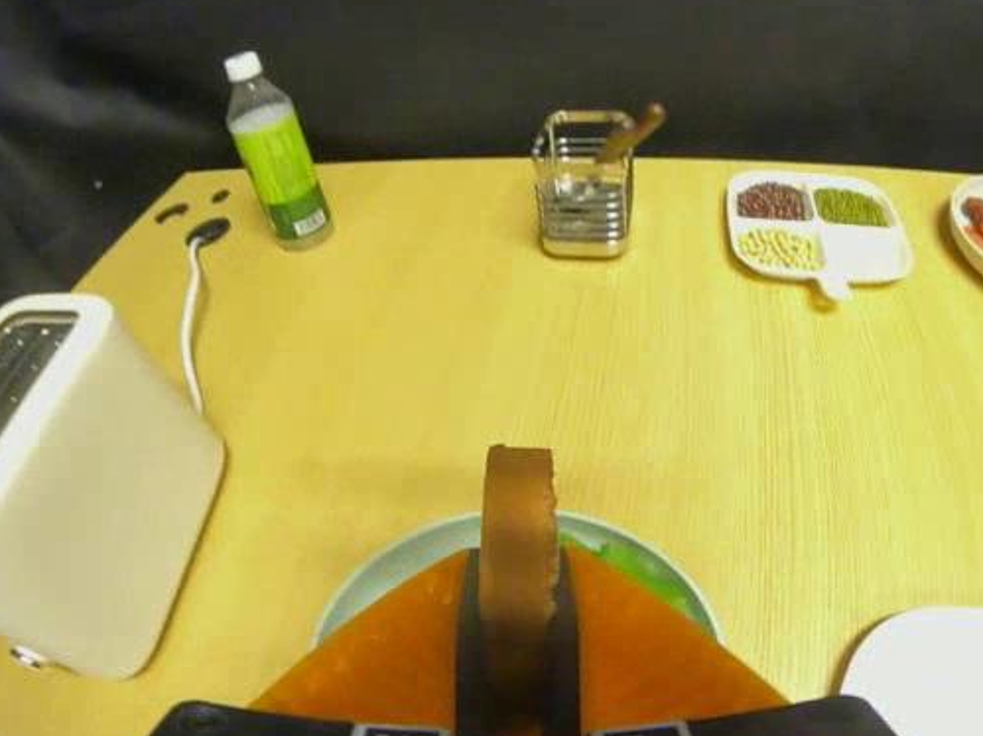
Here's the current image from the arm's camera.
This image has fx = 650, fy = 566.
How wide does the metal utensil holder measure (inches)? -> 3.0
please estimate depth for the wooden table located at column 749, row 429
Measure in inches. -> 15.0
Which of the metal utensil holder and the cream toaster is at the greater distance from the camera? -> metal utensil holder
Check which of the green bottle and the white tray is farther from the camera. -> green bottle
